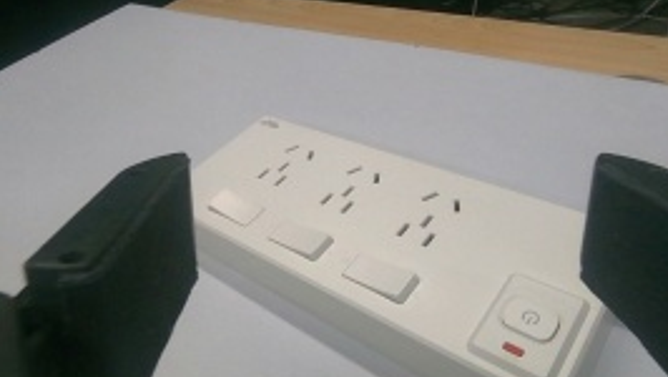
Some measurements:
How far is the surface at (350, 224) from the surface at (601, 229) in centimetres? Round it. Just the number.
16
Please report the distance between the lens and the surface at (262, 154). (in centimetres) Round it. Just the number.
31
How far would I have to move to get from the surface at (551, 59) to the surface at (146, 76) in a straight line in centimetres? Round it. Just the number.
34
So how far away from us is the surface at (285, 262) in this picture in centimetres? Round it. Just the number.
24
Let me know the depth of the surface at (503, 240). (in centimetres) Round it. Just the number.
23
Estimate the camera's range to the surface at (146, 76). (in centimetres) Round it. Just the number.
48
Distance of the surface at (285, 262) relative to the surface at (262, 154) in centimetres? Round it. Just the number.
9
